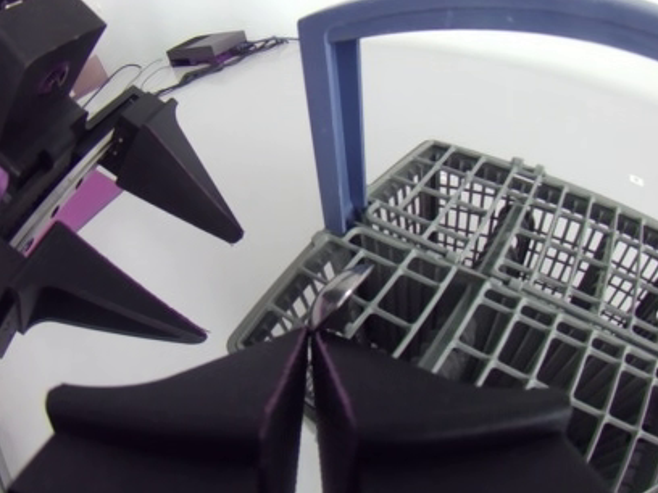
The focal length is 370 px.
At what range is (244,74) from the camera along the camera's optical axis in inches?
27.52

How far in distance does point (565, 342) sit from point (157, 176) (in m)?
0.190

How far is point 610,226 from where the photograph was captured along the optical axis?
0.424 ft

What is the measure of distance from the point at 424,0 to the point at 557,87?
0.560 m

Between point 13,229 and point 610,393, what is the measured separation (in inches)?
8.41

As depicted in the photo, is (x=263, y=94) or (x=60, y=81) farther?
(x=263, y=94)

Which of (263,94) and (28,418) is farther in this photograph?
(263,94)

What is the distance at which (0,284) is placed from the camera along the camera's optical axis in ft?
0.262

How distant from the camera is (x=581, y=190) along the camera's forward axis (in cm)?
14.1

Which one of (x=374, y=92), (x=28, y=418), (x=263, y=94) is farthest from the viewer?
(x=263, y=94)

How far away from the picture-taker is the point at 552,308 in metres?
0.107

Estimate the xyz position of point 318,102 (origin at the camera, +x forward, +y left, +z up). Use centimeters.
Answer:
(10.6, 0.3, 4.4)

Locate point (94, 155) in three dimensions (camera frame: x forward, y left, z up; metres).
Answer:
(0.144, 0.110, 0.043)

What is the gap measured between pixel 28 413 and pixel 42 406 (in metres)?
0.023

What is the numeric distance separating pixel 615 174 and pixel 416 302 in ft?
1.157

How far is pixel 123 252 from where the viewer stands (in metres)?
0.365

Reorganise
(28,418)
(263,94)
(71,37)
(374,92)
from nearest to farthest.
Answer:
(71,37)
(28,418)
(374,92)
(263,94)

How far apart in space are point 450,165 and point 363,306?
0.308 feet

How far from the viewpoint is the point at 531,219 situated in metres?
0.142

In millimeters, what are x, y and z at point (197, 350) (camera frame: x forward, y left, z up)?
(263, 101, -81)

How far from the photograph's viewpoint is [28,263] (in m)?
0.088

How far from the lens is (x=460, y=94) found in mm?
471

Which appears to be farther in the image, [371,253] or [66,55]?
[371,253]
